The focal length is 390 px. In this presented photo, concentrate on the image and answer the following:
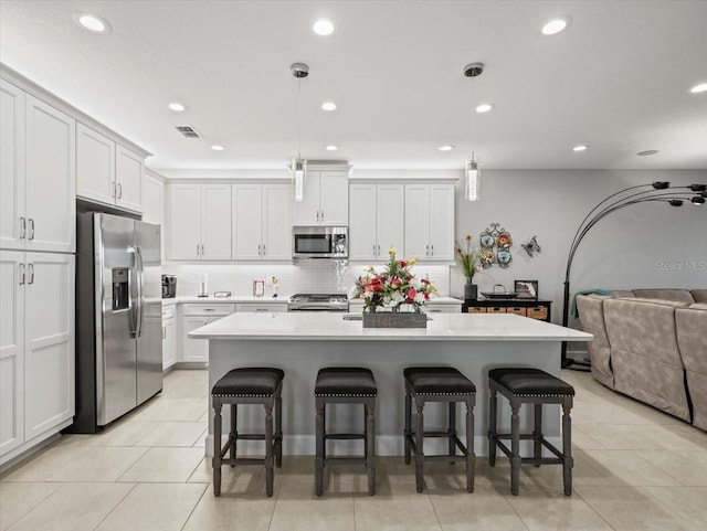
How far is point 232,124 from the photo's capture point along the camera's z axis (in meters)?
3.81

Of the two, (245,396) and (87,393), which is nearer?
(245,396)

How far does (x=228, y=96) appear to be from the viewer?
318 centimetres

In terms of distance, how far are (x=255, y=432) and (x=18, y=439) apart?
59.1 inches

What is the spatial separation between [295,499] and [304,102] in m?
2.93

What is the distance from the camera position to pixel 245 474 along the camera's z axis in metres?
2.48

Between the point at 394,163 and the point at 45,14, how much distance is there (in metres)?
3.90

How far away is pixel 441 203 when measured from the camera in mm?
5281

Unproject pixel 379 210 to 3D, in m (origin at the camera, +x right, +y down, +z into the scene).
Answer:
(0.35, -0.75, 5.26)

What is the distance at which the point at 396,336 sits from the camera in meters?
2.33

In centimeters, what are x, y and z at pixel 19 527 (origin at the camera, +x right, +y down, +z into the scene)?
(-172, 134, 198)

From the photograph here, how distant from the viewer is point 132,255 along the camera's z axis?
3.45 meters

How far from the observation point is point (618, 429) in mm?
3180

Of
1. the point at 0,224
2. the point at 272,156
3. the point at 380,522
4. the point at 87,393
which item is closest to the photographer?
the point at 380,522

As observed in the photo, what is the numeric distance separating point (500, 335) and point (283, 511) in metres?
1.60

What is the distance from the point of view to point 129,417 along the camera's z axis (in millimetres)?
3428

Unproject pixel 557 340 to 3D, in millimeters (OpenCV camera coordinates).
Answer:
(1306, 481, 2471)

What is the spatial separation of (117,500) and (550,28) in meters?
3.71

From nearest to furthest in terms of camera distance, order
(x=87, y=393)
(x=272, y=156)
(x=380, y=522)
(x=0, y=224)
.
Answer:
1. (x=380, y=522)
2. (x=0, y=224)
3. (x=87, y=393)
4. (x=272, y=156)

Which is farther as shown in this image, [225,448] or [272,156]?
[272,156]

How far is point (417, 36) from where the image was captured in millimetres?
2357

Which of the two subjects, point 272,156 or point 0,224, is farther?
point 272,156

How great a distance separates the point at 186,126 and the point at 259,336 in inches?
103
